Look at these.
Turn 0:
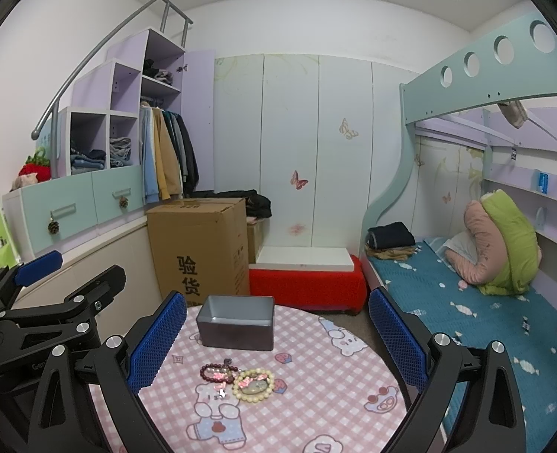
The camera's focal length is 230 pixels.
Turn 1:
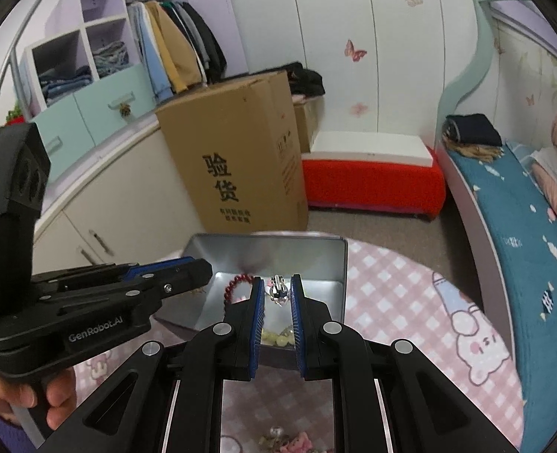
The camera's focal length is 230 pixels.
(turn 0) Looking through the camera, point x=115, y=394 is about 4 centimetres away.
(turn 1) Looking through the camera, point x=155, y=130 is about 77 centimetres away.
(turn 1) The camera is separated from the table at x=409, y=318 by 18 centimetres.
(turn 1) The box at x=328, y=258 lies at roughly 20 centimetres from the camera.
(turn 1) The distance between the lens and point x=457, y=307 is 17 centimetres.
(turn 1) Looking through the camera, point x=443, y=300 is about 18 centimetres away.
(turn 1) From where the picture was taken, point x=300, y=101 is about 97 centimetres away.
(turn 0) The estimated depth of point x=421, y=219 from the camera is 158 centimetres.
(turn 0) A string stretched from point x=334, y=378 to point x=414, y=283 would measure 102 centimetres.
